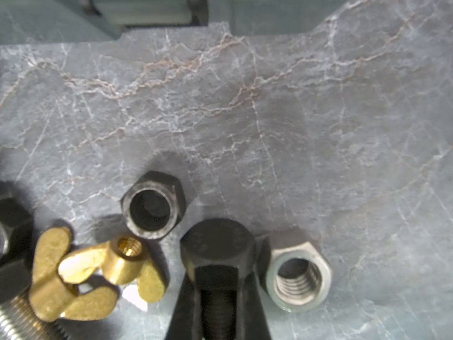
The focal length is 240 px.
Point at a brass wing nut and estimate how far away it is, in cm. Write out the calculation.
Position in the image: (121, 255)
Edge pixels: (71, 252), (162, 274)
Apparent size = sqrt((162 - 71)^2 + (274 - 252)^2) = 94 px
True size ≈ 3.6 cm
Distance = focal length * true size / apparent size = 240 * 3.6 / 94 = 9.2 cm
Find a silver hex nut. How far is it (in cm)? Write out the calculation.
Position in the image: (294, 267)
Edge pixels: (266, 291), (319, 250)
Apparent size = sqrt((319 - 266)^2 + (291 - 250)^2) = 67 px
True size ≈ 2.4 cm
Distance = focal length * true size / apparent size = 240 * 2.4 / 67 = 8.6 cm
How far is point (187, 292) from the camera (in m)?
0.078
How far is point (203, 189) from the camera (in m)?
0.094
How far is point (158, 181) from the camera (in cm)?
8.3
